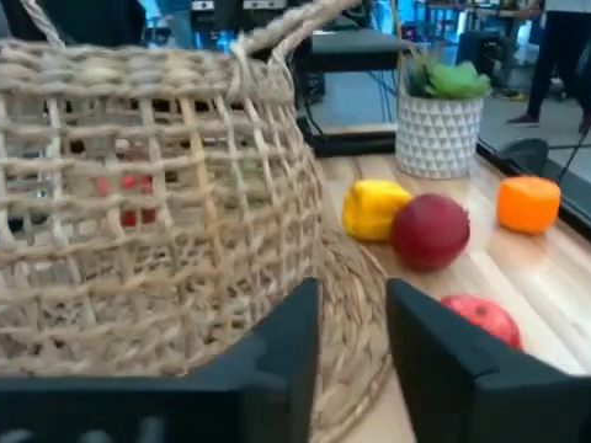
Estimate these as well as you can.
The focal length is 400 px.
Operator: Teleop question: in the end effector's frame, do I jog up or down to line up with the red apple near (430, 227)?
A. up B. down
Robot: B.
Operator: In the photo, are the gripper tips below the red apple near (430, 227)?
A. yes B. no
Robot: A.
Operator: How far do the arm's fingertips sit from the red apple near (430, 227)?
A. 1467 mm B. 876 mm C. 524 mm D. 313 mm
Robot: D.
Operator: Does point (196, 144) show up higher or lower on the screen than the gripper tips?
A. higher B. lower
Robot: A.
